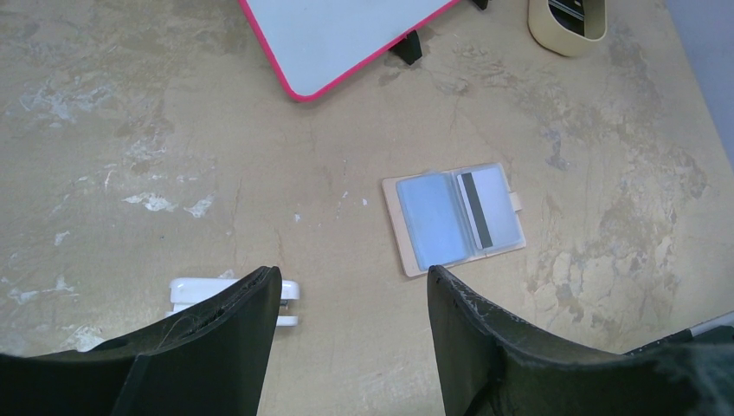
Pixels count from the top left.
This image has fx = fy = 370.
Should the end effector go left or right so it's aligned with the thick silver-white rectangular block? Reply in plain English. Left, I think.
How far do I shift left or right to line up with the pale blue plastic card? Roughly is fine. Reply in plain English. It's 68 mm to the right.
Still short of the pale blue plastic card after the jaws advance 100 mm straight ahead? Yes
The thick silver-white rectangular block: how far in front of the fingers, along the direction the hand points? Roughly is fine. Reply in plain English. Around 70 mm to go.
